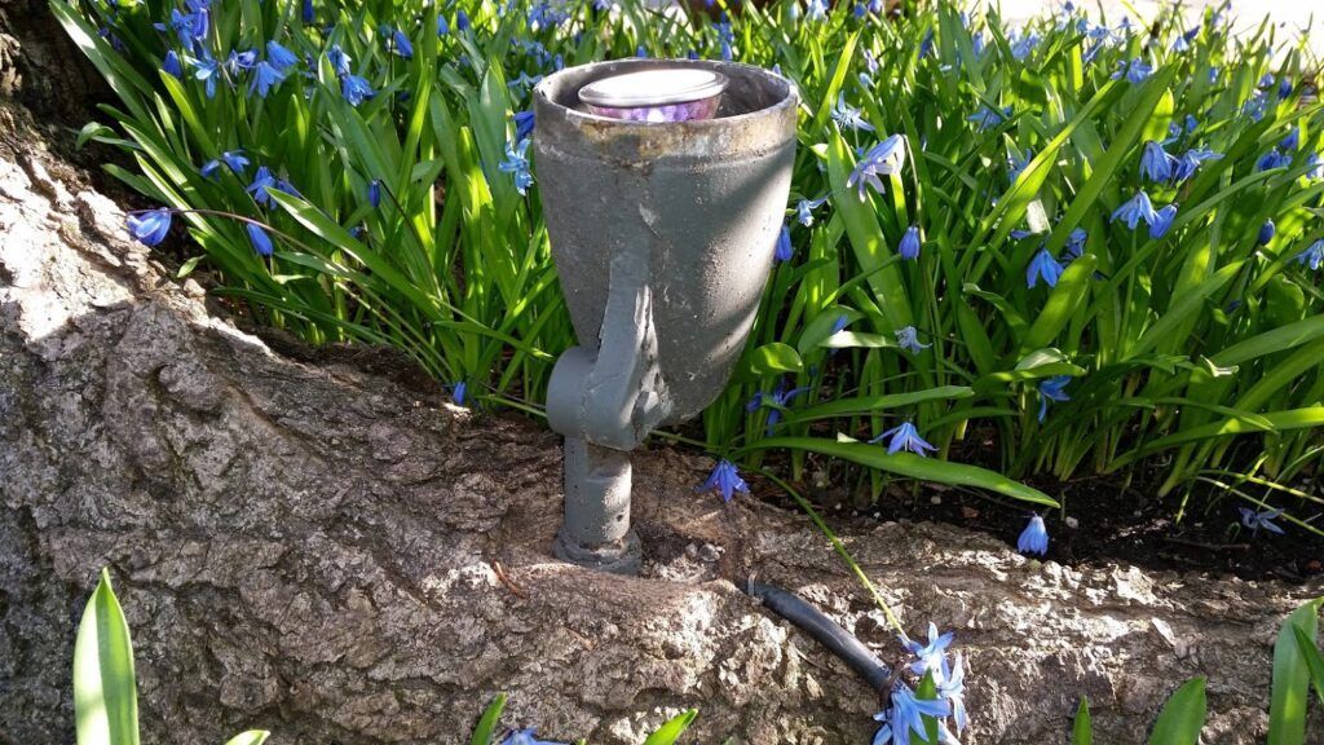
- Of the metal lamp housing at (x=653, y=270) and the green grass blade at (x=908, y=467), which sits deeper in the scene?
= green grass blade
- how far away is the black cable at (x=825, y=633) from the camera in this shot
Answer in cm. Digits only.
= 67.1
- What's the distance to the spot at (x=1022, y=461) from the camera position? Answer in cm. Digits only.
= 80.7
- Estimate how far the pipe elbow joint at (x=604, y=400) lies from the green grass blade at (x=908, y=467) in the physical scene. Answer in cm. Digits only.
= 18.0
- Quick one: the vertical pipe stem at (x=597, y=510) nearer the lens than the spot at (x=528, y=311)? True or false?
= True
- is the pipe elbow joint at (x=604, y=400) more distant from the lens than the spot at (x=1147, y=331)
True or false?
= False
